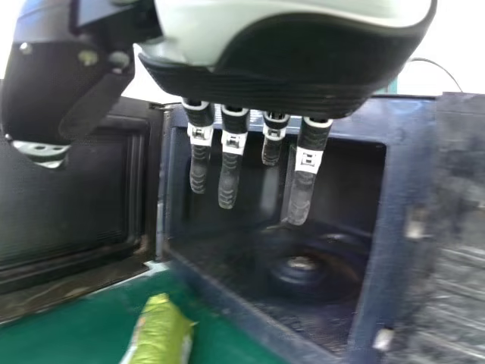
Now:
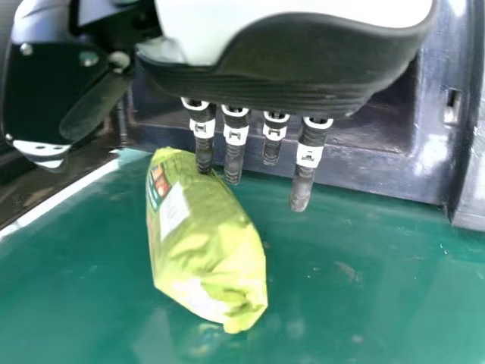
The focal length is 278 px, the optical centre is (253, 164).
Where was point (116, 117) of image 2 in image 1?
[154, 238]
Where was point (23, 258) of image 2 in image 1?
[55, 333]
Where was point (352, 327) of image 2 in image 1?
out of view
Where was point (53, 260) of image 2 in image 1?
[73, 344]
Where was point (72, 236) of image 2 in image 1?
[91, 332]
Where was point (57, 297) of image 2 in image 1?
out of view
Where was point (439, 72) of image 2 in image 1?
[379, 308]
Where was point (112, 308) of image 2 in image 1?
out of view
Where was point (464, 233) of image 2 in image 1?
out of view
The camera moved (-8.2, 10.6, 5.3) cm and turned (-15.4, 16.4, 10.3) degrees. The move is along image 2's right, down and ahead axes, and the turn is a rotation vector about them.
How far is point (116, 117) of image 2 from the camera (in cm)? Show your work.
Same point in image 1: (154, 238)
Lens distortion: too large to triangulate
Estimated depth ≈ 31.7 cm
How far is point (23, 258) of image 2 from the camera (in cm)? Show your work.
Same point in image 1: (55, 333)
Lens distortion: too large to triangulate
Estimated depth ≈ 14.5 cm
